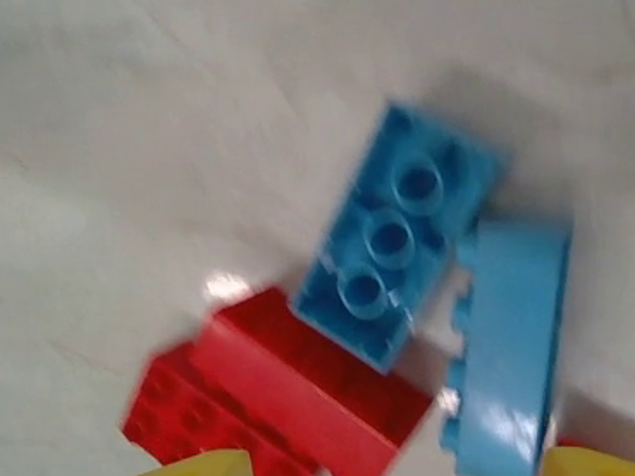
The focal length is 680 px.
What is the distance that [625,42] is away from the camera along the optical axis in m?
0.160

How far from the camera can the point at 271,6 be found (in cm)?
20.0

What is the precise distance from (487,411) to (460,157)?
2.41 inches

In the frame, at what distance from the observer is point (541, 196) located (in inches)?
6.88

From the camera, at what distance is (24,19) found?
0.790ft

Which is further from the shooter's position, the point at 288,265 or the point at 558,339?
the point at 288,265

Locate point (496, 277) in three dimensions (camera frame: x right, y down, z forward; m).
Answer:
(0.041, 0.009, 0.152)

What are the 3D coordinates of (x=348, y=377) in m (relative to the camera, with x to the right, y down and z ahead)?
(0.009, 0.039, 0.189)

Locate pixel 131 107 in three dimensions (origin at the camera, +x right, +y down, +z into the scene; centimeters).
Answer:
(-6.0, -4.3, 22.7)

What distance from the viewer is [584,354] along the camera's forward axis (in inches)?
6.94

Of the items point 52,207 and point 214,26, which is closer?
point 214,26

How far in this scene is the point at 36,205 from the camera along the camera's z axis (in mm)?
252

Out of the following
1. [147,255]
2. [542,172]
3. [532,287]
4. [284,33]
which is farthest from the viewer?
[147,255]

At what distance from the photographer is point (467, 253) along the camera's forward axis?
156 mm

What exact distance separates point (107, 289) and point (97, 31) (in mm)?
87

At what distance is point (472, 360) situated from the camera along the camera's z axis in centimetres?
15.8

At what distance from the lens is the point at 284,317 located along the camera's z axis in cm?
19.9

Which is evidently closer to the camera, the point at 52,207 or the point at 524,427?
the point at 524,427

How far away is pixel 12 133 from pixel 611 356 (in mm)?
213

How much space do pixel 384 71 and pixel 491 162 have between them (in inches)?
1.89

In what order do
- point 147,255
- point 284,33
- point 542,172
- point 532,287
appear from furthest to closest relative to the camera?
point 147,255 > point 284,33 > point 542,172 > point 532,287

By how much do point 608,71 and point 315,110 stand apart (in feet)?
0.269

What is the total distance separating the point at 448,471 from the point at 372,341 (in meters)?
0.053
